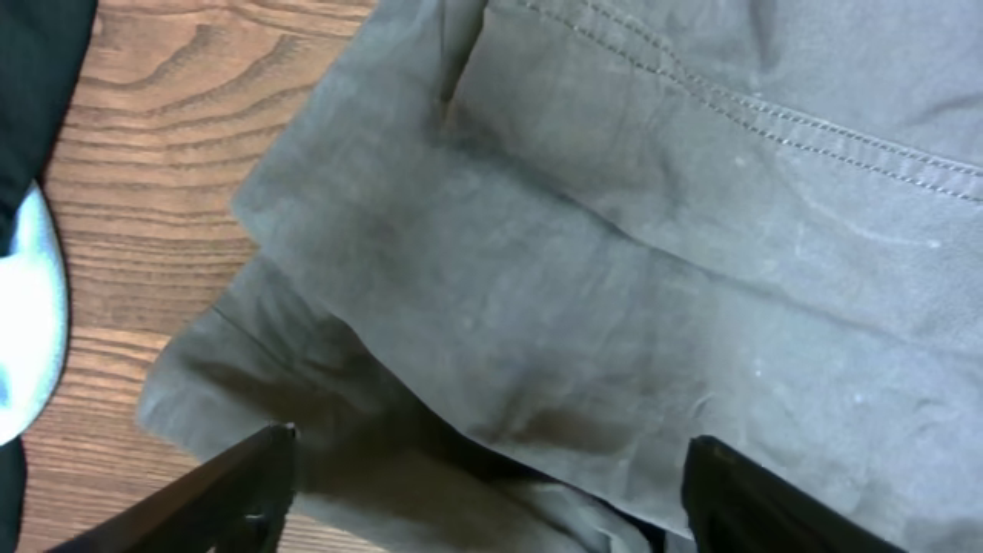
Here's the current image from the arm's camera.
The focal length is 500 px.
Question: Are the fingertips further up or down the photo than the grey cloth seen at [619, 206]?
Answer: down

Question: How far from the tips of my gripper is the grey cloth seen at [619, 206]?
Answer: 123 mm

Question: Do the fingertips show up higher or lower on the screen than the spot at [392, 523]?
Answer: higher

